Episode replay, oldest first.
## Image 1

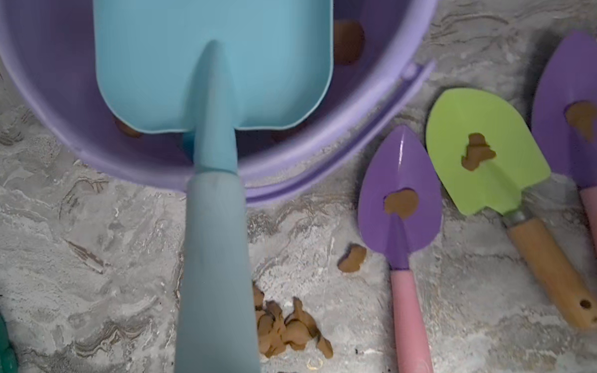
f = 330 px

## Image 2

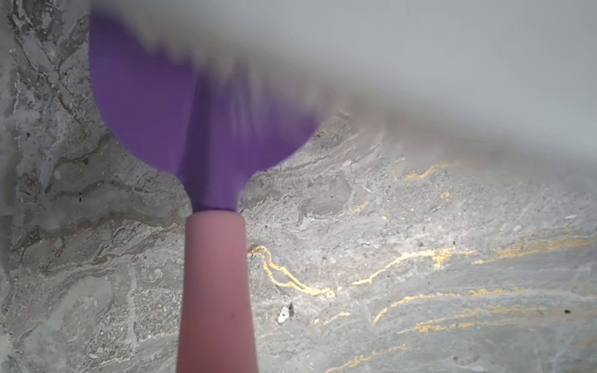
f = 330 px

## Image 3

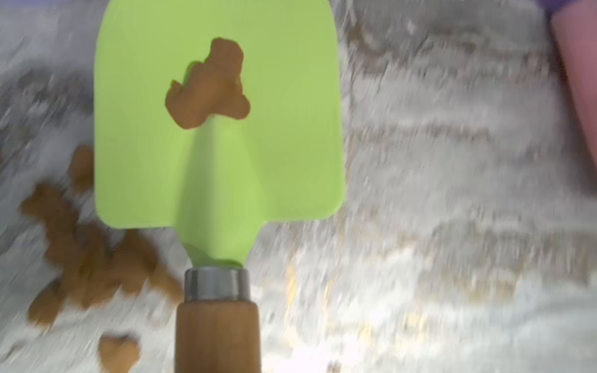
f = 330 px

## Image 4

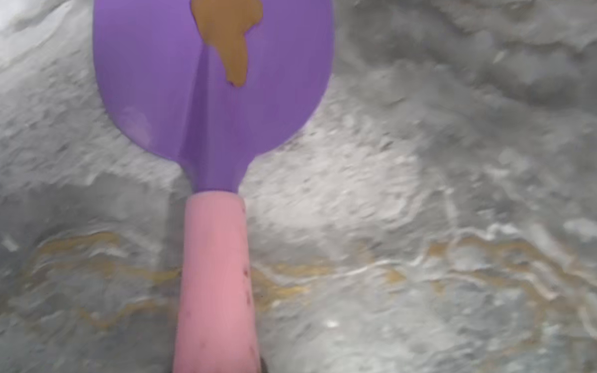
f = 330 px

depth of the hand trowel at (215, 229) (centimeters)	8.8
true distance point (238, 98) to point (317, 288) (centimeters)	6.0
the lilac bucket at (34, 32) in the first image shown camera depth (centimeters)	15.0
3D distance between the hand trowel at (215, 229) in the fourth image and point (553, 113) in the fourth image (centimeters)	11.2
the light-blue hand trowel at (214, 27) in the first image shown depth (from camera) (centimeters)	11.3
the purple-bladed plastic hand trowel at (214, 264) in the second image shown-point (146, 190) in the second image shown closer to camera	purple-bladed plastic hand trowel at (214, 264) in the second image shown
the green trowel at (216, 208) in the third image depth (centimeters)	9.2
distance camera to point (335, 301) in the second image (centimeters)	20.9
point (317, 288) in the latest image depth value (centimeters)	10.4
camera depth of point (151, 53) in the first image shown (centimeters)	10.8
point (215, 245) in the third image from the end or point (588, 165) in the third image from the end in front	point (215, 245) in the third image from the end
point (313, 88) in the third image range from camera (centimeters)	10.4
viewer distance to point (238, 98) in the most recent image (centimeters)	10.6
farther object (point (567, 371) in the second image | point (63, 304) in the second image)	point (567, 371) in the second image
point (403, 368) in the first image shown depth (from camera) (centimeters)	28.2
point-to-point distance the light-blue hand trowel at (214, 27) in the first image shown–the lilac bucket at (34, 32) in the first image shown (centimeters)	11.4
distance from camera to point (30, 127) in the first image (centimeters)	30.7
